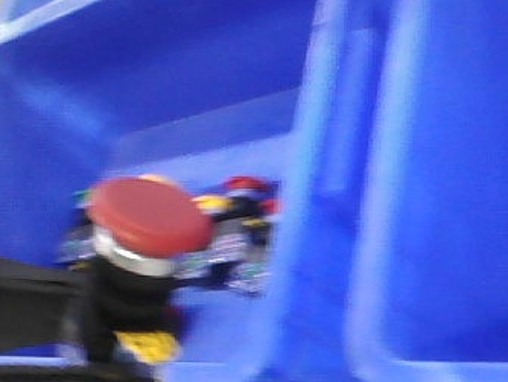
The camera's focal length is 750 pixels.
How wide is the red button @ (151, 216) where the fingers would close on it (cm)? No need to be exact.
Answer: approx. 4 cm
the depth at the red button @ (151, 216) (cm)? No need to be exact.
Answer: approx. 23 cm
